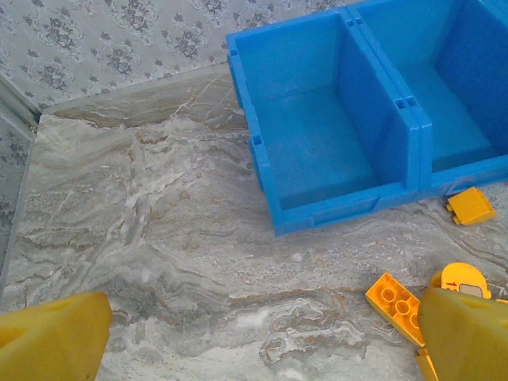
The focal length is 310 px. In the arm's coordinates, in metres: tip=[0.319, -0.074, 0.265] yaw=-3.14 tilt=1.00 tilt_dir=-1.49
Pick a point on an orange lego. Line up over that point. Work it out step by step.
Orange lego: pixel (389, 297)
Where the gripper would land: (292, 358)
Gap right in the picture ≈ 0.099 m
Gap up in the picture ≈ 0.053 m
Picture right, in the arm's axes = (cos(yaw), sin(yaw)) = (cos(-3.14), sin(-3.14)) = (-1.000, -0.002)
Picture up, in the arm's axes = (-sin(yaw), cos(yaw)) = (0.002, -1.000)
Move = gap right × picture right + gap up × picture up = 0.099 × (-1.000, -0.002) + 0.053 × (0.002, -1.000) = (-0.099, -0.053) m
Goal = tip + move = (0.319, -0.074) + (-0.099, -0.053) = (0.220, -0.127) m
Distance to move = √((-0.099)² + (-0.053)²) = 0.112 m
Already lined up (within 0.02 m)? 0.112 ≥ 0.02, so no
